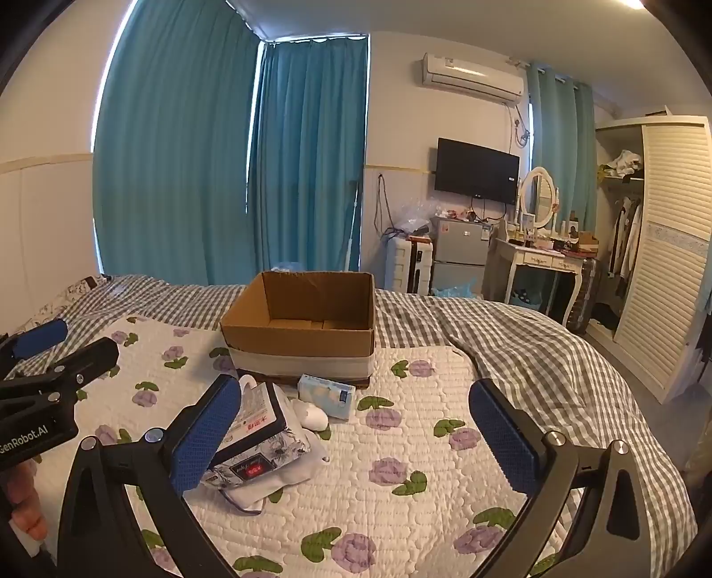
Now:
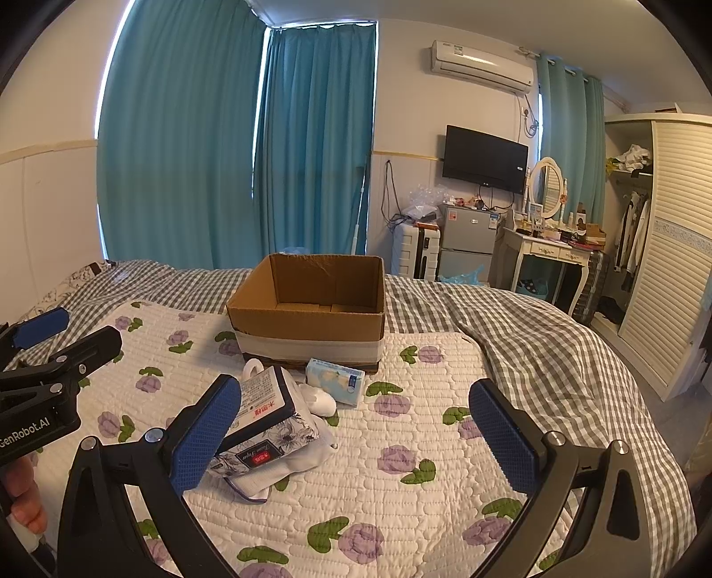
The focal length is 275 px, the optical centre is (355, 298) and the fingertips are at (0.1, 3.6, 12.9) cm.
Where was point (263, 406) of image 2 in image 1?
[256, 421]
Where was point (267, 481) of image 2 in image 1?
[261, 493]
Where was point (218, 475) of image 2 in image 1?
[213, 487]
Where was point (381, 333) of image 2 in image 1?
[371, 348]
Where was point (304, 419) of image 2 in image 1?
[295, 434]
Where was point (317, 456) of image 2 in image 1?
[310, 469]
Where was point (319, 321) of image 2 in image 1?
[310, 338]
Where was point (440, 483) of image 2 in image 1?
[431, 494]
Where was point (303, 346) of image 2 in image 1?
[295, 362]
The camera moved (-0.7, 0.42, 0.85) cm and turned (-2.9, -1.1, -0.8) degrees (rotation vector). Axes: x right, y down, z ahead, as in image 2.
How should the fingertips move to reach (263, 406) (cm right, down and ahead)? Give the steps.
Match in image 1: (256, 421)
Lens distortion: too large to triangulate
Depth by eye ≈ 22.0 cm
Right of the camera ≈ -8.1 cm
Down from the camera ≈ 9.5 cm
From the fingertips = (right, down, depth) − fingertips = (-8.1, 9.5, 22.0) − (0.1, 3.6, 12.9) = (-8.2, 5.9, 9.1) cm
Is that point where the fingertips would close? no
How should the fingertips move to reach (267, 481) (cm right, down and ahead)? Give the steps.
Match in image 1: (261, 493)
Lens distortion: too large to triangulate
Depth by eye ≈ 22.1 cm
Right of the camera ≈ -8.8 cm
Down from the camera ≈ 18.4 cm
From the fingertips = (right, down, depth) − fingertips = (-8.8, 18.4, 22.1) − (0.1, 3.6, 12.9) = (-8.9, 14.8, 9.2) cm
Is that point where the fingertips would close? no
